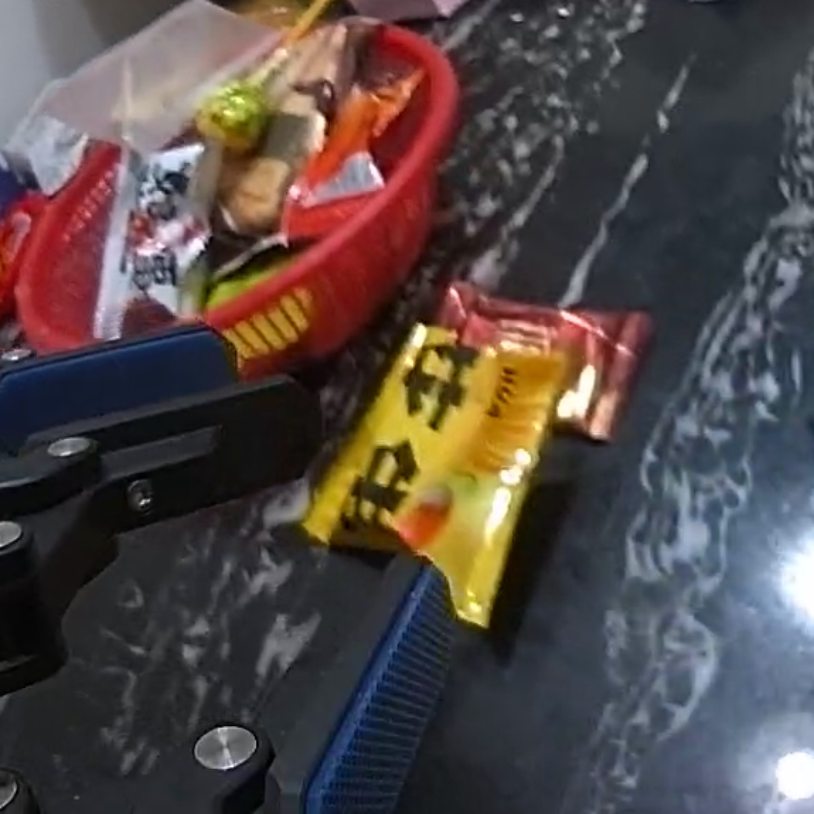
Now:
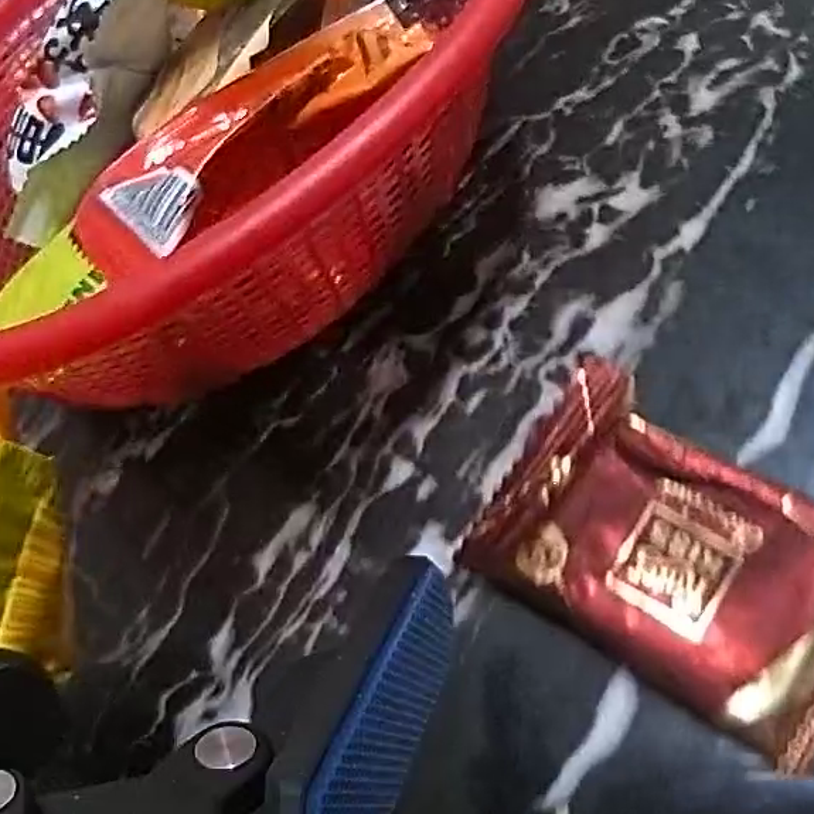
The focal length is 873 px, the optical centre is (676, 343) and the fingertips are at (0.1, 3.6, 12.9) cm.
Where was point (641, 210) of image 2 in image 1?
[493, 212]
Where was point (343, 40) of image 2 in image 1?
[351, 147]
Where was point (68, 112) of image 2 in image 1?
[178, 240]
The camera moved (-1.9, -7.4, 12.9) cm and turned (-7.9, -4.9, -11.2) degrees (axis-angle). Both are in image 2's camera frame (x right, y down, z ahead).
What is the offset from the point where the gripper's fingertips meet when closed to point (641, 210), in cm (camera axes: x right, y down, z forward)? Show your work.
In image 1: (493, 212)
Lens distortion: small
Corrected for the turn = (493, 212) rotated by (7.9, 4.9, 11.2) degrees = (606, 62)
Disparity in y = 62 − 210 = -148 px
Pixels from centre = 62 − 343 = -281 px
Depth = (focal length × move down − pixels from centre × move ahead) ÷ disparity = (873 × (-7.4) − (-281) × 12.9) ÷ (-148) = (-6460.2 − (-3624.9)) ÷ (-148) = -2835.3 ÷ (-148) = 19.2 cm
Right of the camera = (x − centre x) × depth ÷ focal length = (641 − 676) × 19.2 ÷ 873 = -0.8 cm
Down from the camera = (y − centre y) × depth ÷ focal length = (210 − 343) × 19.2 ÷ 873 = -2.9 cm
From the fingertips = (right, down, depth) − fingertips = (-0.8, -2.9, 19.2) − (0.1, 3.6, 12.9) = (-0.9, -6.5, 6.3) cm
Is that point where the fingertips would close? no
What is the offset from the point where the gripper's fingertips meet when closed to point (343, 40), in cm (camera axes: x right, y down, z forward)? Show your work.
In image 1: (351, 147)
Lens distortion: too large to triangulate
Depth by eye ≈ 14.5 cm
Right of the camera ≈ -6.1 cm
Down from the camera ≈ -5.6 cm
From the fingertips = (right, down, depth) − fingertips = (-6.1, -5.6, 14.5) − (0.1, 3.6, 12.9) = (-6.2, -9.2, 1.6) cm
Is that point where the fingertips would close? no
